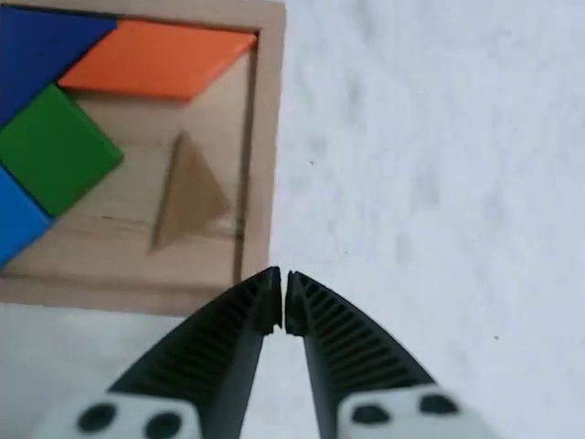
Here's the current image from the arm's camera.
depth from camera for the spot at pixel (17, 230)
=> 16 cm
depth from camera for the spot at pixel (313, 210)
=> 17 cm
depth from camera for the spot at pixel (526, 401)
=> 18 cm
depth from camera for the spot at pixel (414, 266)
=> 17 cm
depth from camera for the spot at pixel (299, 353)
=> 18 cm
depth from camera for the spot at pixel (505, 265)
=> 18 cm
